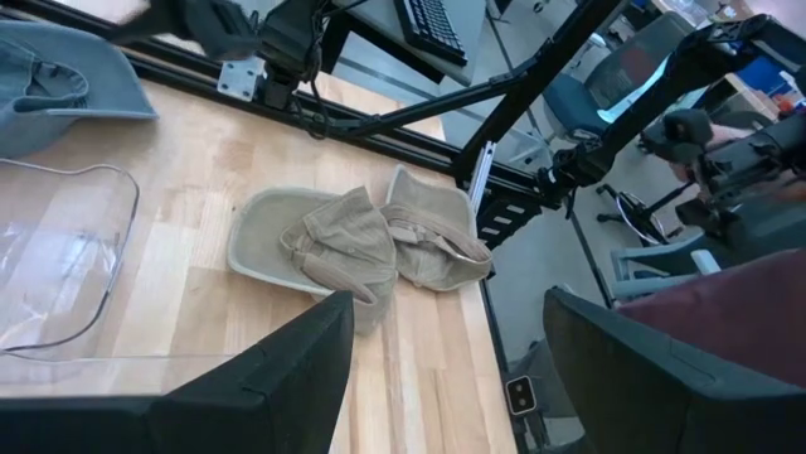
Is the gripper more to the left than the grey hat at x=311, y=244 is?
No
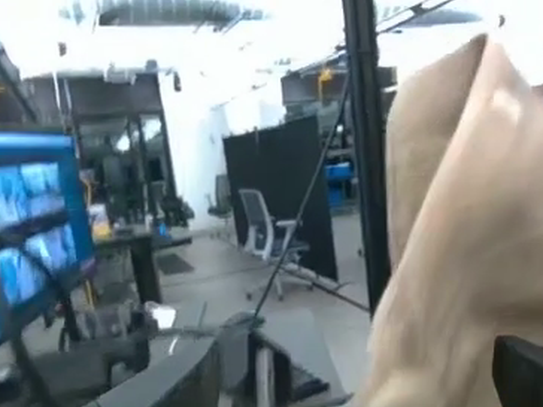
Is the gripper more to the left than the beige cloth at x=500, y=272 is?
Yes
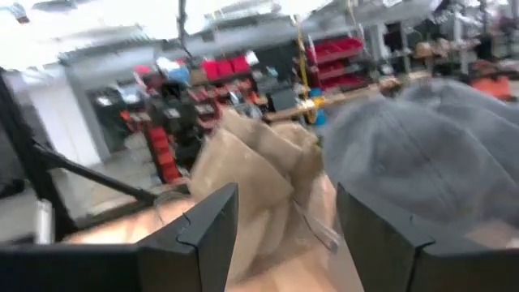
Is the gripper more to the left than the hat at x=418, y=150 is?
Yes
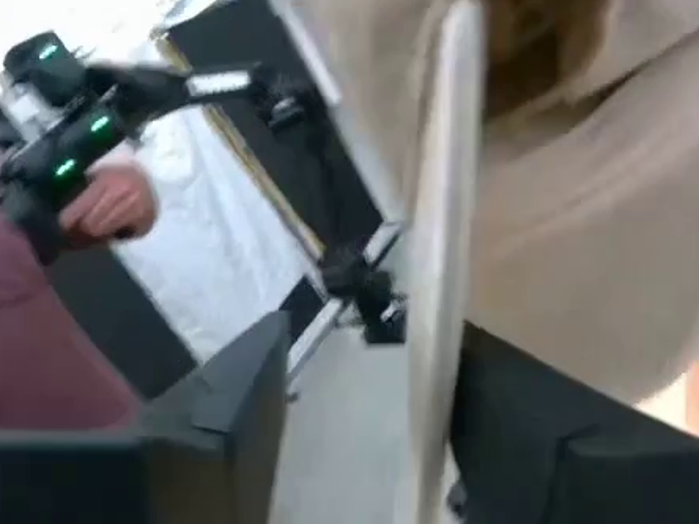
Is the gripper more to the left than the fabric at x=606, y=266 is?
Yes
